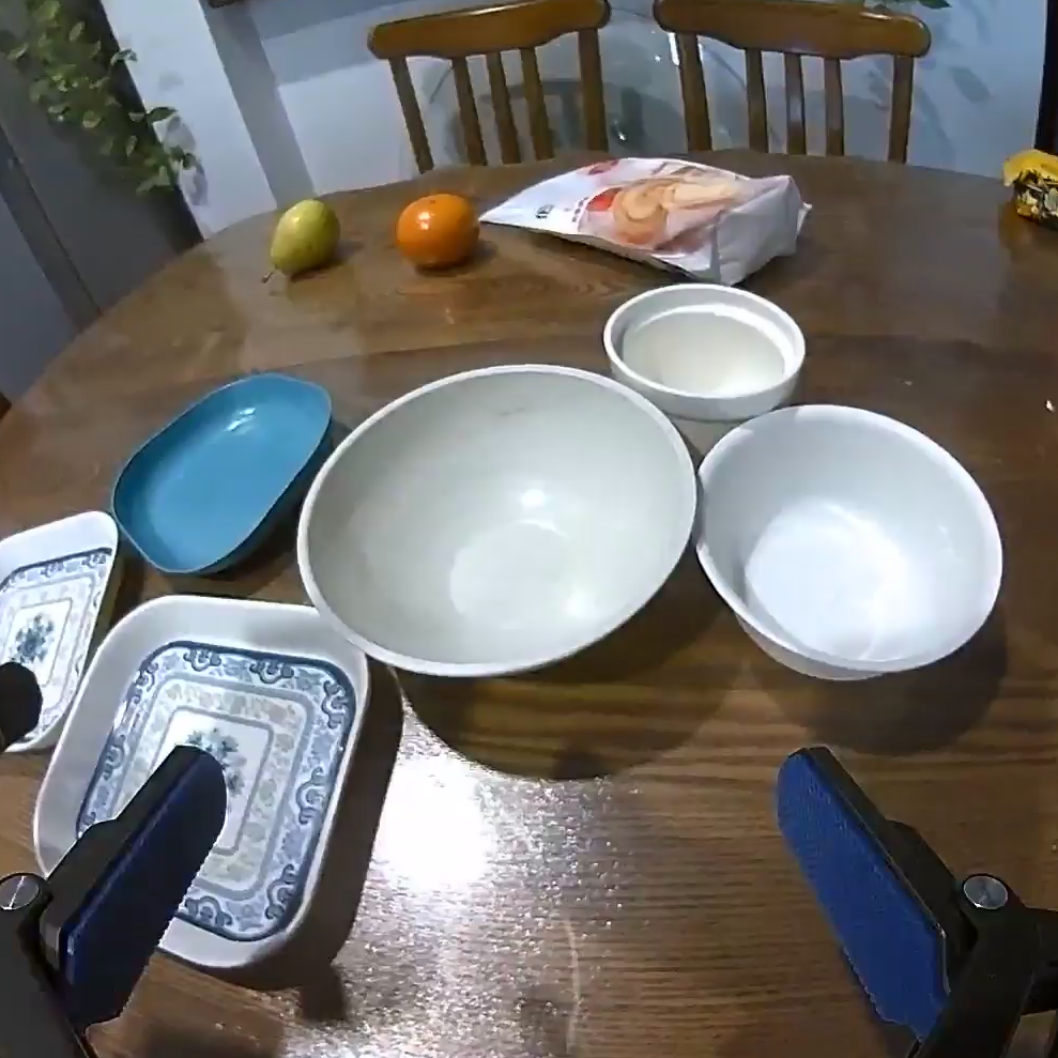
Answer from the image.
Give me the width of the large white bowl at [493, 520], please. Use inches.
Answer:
Approximately 6in.
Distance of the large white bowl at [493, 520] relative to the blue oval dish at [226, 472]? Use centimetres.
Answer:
17cm or so.
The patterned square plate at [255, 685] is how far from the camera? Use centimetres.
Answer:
The depth is 27cm.
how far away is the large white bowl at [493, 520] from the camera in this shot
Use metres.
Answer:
0.29m from the camera.
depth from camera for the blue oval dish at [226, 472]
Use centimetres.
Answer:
The depth is 36cm.
